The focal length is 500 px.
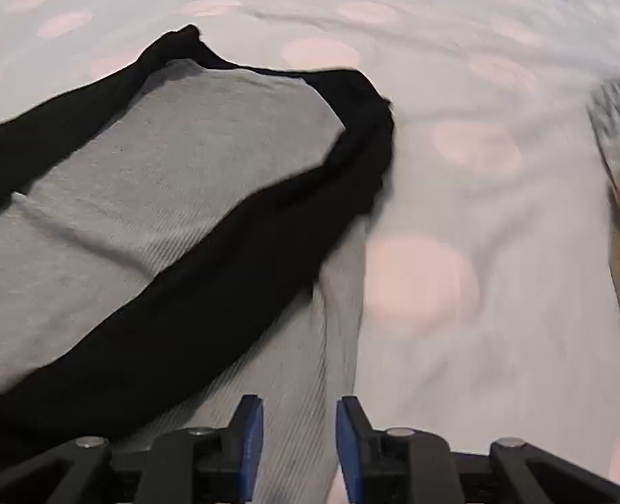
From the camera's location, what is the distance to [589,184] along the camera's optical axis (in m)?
0.349

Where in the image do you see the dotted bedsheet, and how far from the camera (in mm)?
(444, 34), 506 mm

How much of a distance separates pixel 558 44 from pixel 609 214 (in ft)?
1.001

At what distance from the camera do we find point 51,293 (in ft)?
0.867

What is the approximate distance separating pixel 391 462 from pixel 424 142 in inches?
12.33

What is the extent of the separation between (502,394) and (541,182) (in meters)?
0.180

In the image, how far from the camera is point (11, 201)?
1.021 ft

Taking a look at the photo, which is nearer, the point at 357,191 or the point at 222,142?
the point at 357,191

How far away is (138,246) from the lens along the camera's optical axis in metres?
0.282

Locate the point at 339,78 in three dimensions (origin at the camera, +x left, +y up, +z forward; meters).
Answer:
(-0.024, 0.142, 0.398)

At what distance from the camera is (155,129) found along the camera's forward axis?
1.208 feet

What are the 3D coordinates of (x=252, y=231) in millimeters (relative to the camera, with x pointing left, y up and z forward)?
(33, 12, 290)

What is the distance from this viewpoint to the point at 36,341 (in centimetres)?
24.4

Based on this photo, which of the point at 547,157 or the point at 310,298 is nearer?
the point at 310,298

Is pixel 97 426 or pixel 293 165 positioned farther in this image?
pixel 293 165

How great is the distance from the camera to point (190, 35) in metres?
0.407

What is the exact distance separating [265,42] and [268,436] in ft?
1.259

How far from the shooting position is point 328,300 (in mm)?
269

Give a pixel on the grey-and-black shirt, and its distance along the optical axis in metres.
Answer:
(147, 210), 0.306 metres
